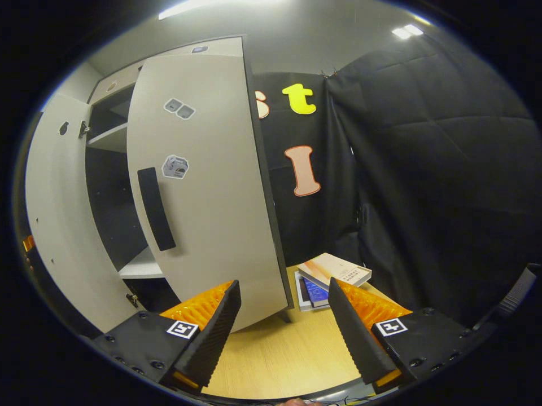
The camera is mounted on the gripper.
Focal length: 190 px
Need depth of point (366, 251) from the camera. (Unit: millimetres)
About 927 mm
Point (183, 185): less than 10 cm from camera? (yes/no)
No
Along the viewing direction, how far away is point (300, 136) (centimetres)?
About 94.1 cm
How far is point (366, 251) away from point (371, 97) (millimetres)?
About 988 mm
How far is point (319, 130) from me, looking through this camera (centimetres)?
About 99.0 cm
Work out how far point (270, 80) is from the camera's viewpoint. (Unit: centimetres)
About 90.3 cm
